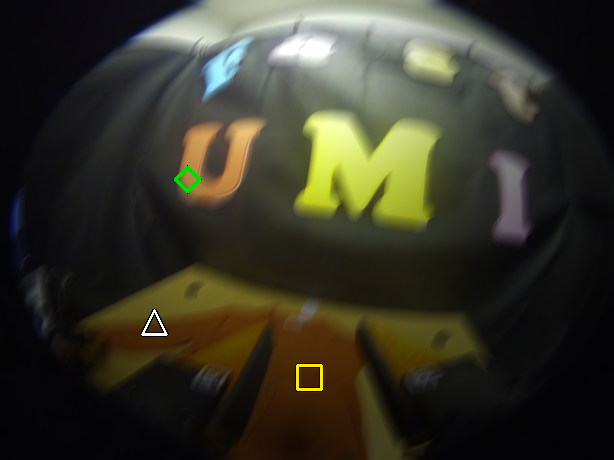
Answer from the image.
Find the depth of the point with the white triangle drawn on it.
15 in
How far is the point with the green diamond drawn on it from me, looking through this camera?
24 in
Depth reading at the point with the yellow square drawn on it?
13 in
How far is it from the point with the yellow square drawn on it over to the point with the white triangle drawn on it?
17 in
